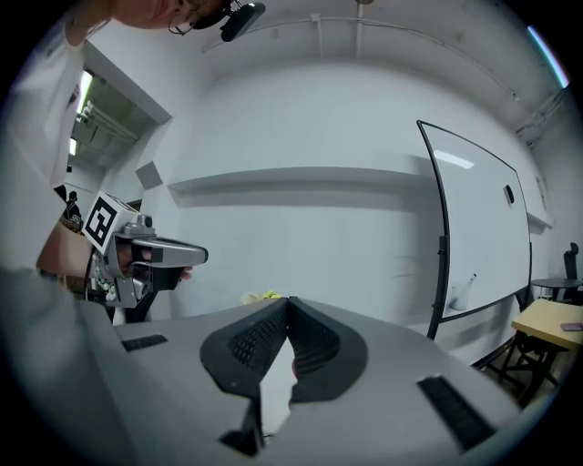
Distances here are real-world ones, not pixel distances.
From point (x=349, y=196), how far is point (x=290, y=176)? Roughly 36.0 cm.
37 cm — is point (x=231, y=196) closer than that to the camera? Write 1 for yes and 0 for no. 0
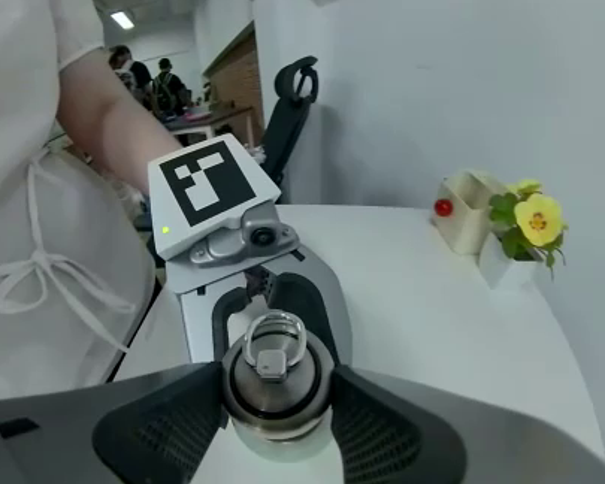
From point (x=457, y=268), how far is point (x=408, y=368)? Roughly 19.6 cm.
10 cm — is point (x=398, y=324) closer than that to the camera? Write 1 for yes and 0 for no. 0
